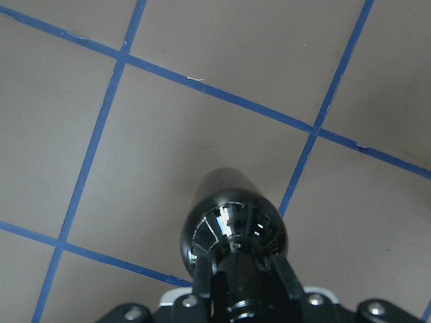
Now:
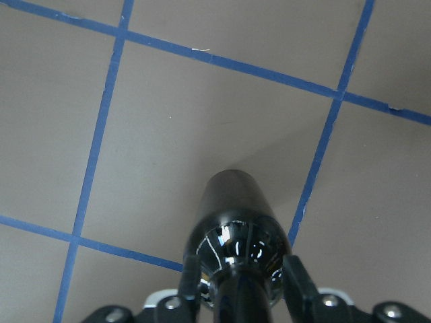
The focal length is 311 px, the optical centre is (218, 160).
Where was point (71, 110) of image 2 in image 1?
[68, 122]
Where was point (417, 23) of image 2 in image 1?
[386, 74]
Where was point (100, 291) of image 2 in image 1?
[81, 294]
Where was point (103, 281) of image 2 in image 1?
[84, 285]
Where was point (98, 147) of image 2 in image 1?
[91, 159]
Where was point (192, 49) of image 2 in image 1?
[188, 78]
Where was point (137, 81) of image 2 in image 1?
[133, 102]
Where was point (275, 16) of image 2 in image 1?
[264, 56]
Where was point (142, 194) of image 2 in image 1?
[129, 206]
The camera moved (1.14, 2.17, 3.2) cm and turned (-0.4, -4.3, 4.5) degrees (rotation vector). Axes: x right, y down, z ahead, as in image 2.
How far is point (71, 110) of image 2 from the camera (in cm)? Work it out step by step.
Match in image 1: (68, 122)
Lens distortion: small
Corrected for the turn = (68, 122) rotated by (0.4, 4.3, -4.5) degrees = (93, 132)
Shift in x = 93 − 71 = 22 px
Pixels from centre = 93 − 218 = -125 px
Depth = (focal length × move right − pixels from centre × move ahead) / shift = (311 × 1.14 − (-125) × 3.2) / 22 = (354.54 − (-400)) / 22 = 754.54 / 22 = 34.3 cm
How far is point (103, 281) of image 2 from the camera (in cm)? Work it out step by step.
Match in image 1: (84, 285)
Lens distortion: small
Corrected for the turn = (84, 285) rotated by (0.4, 4.3, -4.5) degrees = (121, 288)
Shift in x = 121 − 103 = 18 px
Pixels from centre = 121 − 218 = -97 px
Depth = (focal length × move right − pixels from centre × move ahead) / shift = (311 × 1.14 − (-97) × 3.2) / 18 = (354.54 − (-310.4)) / 18 = 664.94 / 18 = 36.9 cm
